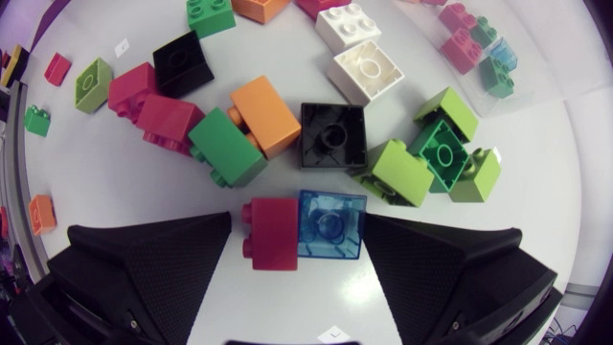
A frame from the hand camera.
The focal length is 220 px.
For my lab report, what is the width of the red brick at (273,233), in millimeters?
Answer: 21 mm
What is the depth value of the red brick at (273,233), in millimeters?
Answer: 86 mm
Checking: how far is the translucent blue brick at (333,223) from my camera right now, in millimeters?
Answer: 95 mm
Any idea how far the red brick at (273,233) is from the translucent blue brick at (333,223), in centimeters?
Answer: 2.8 cm
